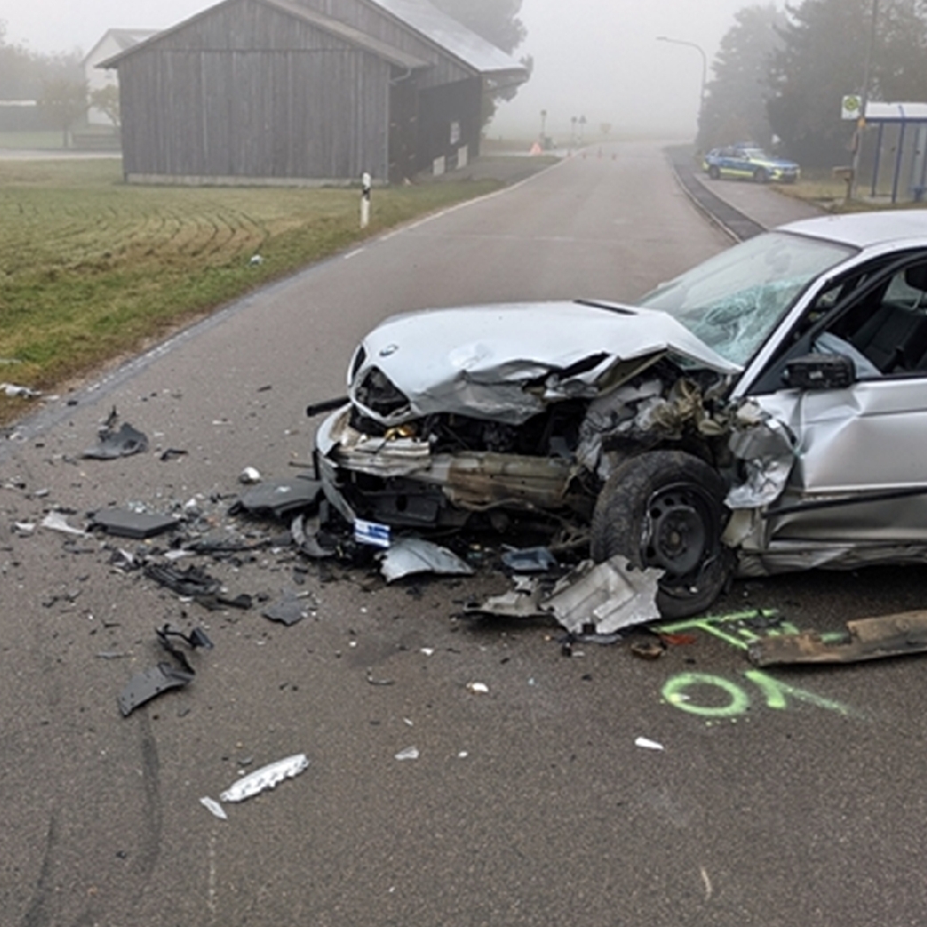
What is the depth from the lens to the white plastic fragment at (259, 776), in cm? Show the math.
Edges: (219, 799), (309, 760)
Physical span across the line of sight ≈ 31.7 cm
Apparent span = √((309 - 219)² + (799 - 760)²) = 98 px
Focal length ≈ 1150 px
Depth = focal length · physical span / apparent span = 1150 · 31.7 / 98 = 372.0 cm
